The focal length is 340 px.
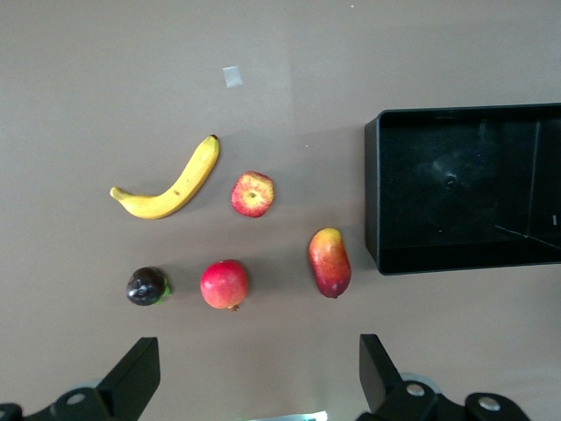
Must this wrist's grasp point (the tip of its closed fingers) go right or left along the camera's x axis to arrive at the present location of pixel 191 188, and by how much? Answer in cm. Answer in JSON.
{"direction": "left", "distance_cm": 13.3}

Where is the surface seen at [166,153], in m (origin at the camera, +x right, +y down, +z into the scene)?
(-0.191, -0.100, 0.553)

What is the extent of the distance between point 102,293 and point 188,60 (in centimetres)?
42.5

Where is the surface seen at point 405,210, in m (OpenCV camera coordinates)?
(0.216, -0.006, 0.599)

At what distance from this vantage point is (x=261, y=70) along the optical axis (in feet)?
1.751

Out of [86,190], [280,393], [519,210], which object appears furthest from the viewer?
[280,393]

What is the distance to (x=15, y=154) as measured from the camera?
54.1 cm

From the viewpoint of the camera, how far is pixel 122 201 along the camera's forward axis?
0.544m

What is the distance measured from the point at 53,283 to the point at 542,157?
2.881 feet

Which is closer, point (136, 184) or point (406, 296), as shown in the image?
point (136, 184)

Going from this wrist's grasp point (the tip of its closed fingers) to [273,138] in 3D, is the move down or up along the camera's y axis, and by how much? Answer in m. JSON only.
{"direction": "up", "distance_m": 0.187}

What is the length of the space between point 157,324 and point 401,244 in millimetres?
467

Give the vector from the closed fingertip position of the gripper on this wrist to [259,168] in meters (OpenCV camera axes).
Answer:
(-0.030, -0.138, 0.403)

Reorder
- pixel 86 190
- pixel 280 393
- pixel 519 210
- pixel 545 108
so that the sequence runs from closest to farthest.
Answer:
1. pixel 545 108
2. pixel 86 190
3. pixel 519 210
4. pixel 280 393

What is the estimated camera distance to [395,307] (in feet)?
2.095

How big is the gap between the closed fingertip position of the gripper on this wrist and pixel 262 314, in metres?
0.479

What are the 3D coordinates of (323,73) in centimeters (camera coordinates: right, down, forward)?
(6.3, -22.5, 54.0)

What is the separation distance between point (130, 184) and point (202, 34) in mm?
265

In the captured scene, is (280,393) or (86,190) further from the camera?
(280,393)

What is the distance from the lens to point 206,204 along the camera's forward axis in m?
0.576

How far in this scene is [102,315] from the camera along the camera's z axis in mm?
610

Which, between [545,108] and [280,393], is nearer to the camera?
[545,108]

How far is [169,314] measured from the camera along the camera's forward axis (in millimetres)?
616

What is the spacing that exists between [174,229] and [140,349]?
0.468 m

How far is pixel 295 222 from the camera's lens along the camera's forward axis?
0.591 meters

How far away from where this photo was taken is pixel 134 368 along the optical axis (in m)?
0.124

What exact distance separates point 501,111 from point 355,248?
0.310 metres
